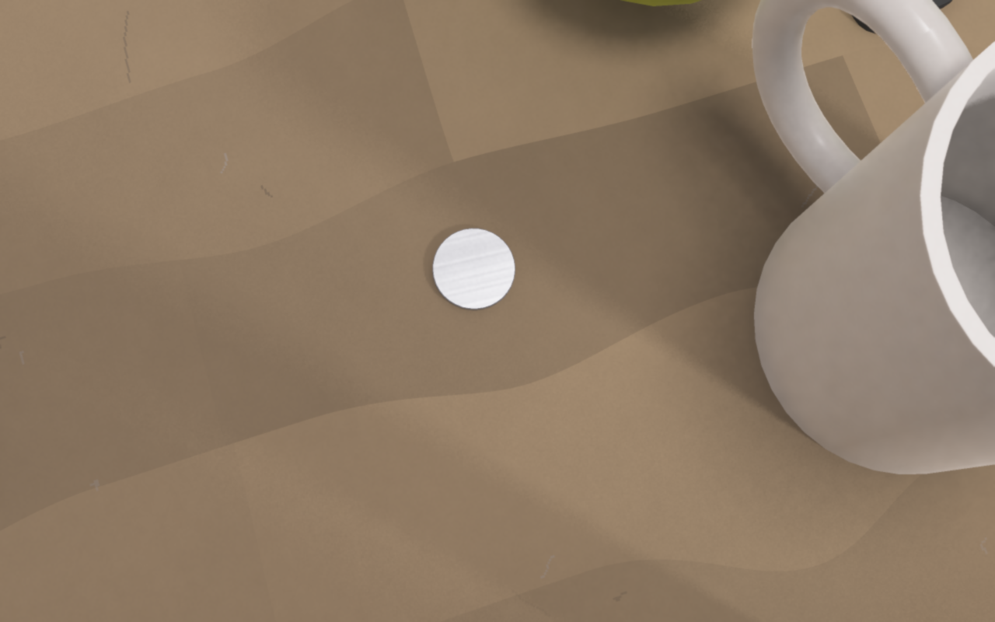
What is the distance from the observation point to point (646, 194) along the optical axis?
0.30 meters

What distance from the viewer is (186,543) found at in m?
0.28

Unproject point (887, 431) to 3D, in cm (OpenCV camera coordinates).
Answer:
(7.5, 2.3, 24.8)

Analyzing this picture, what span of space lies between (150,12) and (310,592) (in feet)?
0.45

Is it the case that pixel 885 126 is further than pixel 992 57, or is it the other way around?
pixel 885 126

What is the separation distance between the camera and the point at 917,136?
20.2 cm

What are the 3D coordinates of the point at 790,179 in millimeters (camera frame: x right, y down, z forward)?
(68, -30, 300)

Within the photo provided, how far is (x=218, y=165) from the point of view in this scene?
11.56 inches

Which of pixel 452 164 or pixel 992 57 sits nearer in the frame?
pixel 992 57

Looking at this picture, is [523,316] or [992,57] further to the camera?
[523,316]

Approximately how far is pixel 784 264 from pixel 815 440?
4.3 centimetres

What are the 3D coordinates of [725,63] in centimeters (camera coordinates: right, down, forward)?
(5.3, -5.8, 30.4)

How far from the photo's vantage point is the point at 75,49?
297mm

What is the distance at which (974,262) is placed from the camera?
11.57 inches

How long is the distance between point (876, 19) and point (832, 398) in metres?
0.08

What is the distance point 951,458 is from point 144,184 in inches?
7.13

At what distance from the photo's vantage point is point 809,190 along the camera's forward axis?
29.9 cm

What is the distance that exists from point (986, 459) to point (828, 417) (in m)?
0.04

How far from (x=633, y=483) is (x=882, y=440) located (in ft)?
0.18

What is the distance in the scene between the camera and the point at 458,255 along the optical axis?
0.29 m

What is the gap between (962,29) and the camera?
1.011ft
